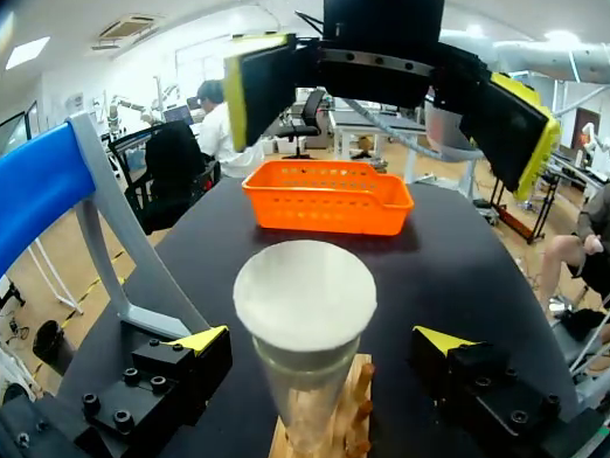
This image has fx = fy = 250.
> I need to know which of the spot at pixel (164,141) and the spot at pixel (507,313) is farther from the camera.
spot at pixel (164,141)
> Check if the spot at pixel (399,116) is closer to camera than the spot at pixel (517,302). (yes/no)
No.
> Guess how far the spot at pixel (172,338) is from the lens. Report lengths in centimeters. Number only.
25.6
